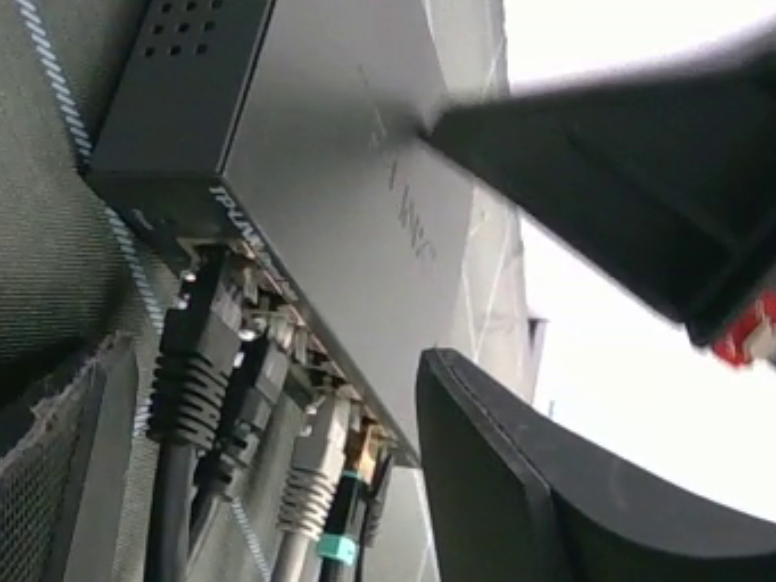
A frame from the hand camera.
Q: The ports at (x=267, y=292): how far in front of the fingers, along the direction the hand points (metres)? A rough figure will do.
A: 0.02
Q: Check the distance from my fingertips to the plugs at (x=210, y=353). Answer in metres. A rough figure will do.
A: 0.01
